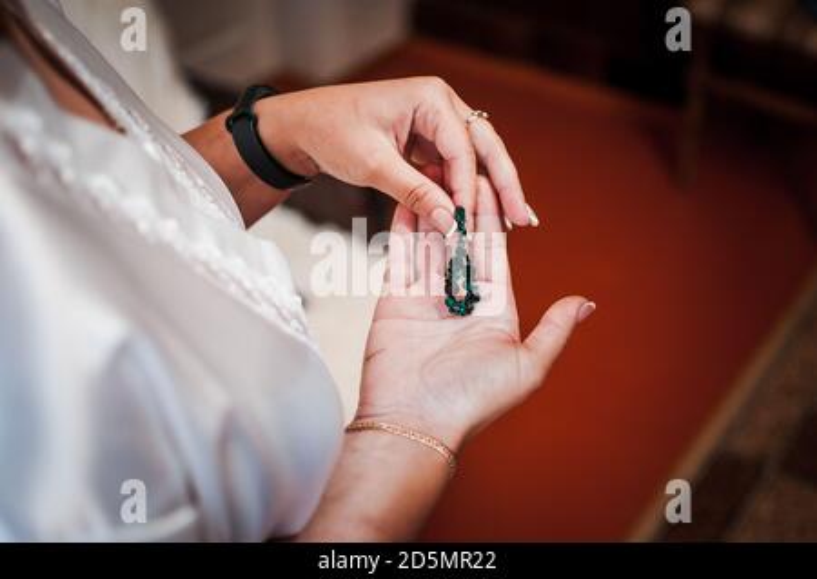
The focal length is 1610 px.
Please determine how far apart the gold bracelet @ (x=409, y=436) and the watch @ (x=255, y=142) are. Use centimetres. Digits only.
22.0
Where along the depth axis is the green stone earring, counting from the camera, in centimetres? Digits only.
78.7
Is the spot at pixel (x=77, y=402) nearer the camera than the gold bracelet @ (x=409, y=436), or is it the reverse?
spot at pixel (x=77, y=402)
So how far is the green stone earring @ (x=460, y=273) from the spot at pixel (x=77, y=402), in centimetres? Digits only.
21.1
nearer the camera? the watch or the spot at pixel (x=17, y=88)
spot at pixel (x=17, y=88)
